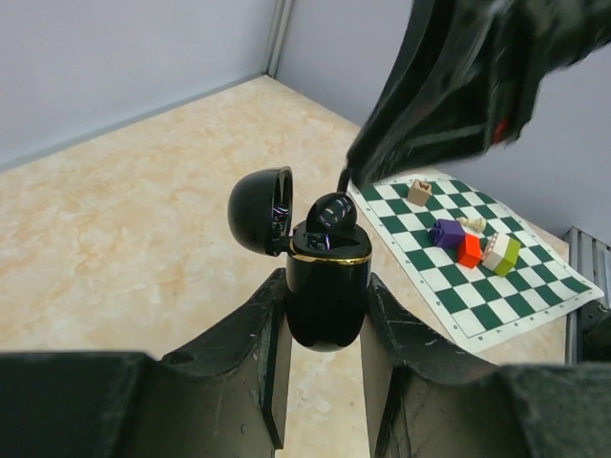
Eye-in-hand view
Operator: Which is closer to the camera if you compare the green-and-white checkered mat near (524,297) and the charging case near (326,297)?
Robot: charging case
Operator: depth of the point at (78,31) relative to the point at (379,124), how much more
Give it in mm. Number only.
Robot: 283
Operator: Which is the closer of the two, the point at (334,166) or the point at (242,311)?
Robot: point at (242,311)
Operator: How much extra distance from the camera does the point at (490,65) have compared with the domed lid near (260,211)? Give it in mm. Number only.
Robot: 99
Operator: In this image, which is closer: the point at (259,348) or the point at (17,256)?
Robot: point at (259,348)
